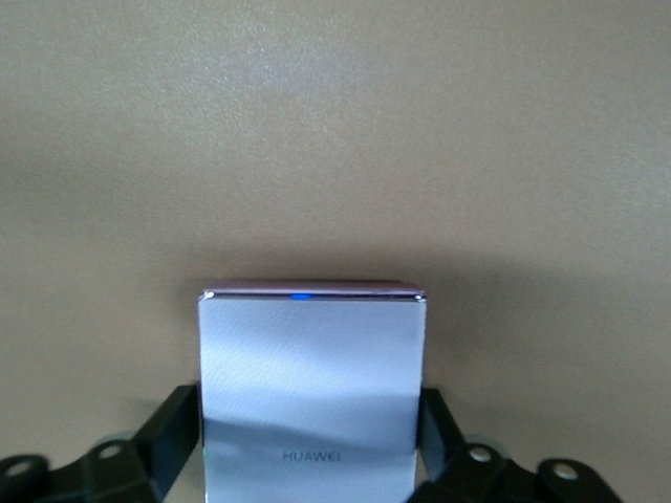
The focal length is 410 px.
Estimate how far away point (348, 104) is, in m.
0.134
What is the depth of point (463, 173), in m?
0.138
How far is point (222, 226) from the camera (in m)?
0.140
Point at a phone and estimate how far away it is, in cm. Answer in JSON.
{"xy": [310, 364], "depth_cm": 12.9}
